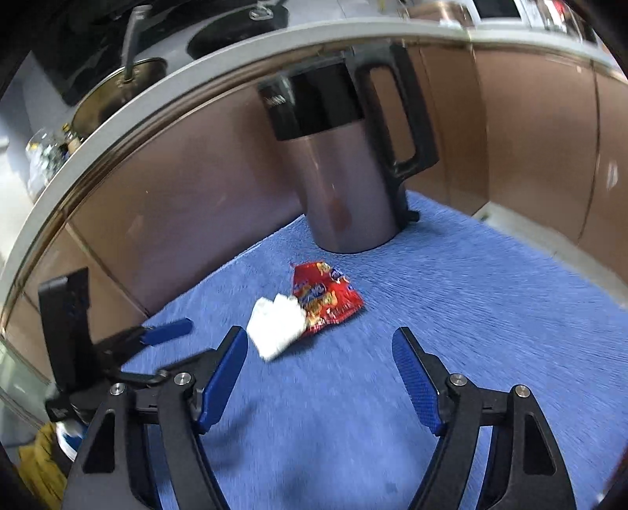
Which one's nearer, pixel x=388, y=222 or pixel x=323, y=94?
Pixel x=323, y=94
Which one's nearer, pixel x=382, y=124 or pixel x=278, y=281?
Pixel x=382, y=124
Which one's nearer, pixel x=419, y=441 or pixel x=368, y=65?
Pixel x=419, y=441
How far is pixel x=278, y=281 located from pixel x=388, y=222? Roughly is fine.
Approx. 6 inches
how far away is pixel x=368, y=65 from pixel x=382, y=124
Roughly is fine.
Approx. 3 inches
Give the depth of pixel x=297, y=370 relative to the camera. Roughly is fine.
Approx. 9 inches
